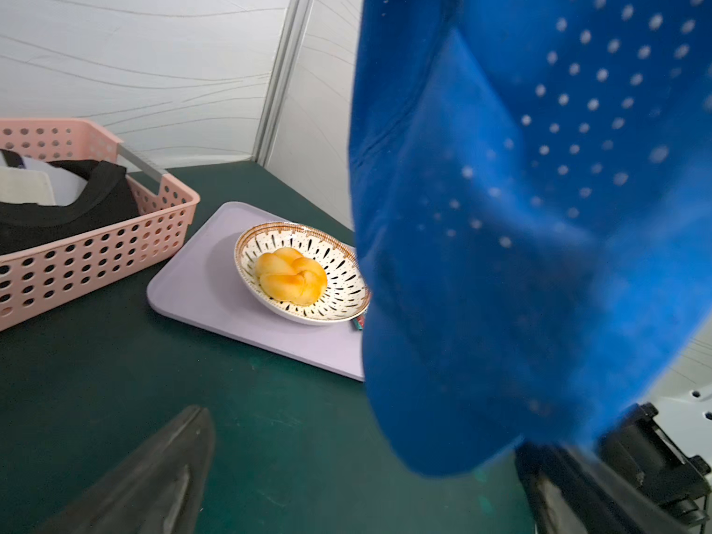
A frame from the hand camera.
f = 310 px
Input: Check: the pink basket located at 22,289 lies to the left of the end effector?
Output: Yes.
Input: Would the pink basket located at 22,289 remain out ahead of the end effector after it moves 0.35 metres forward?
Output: No.
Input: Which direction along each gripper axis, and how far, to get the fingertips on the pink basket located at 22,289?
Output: 0.281 metres left / 0.058 metres down / 0.155 metres forward.
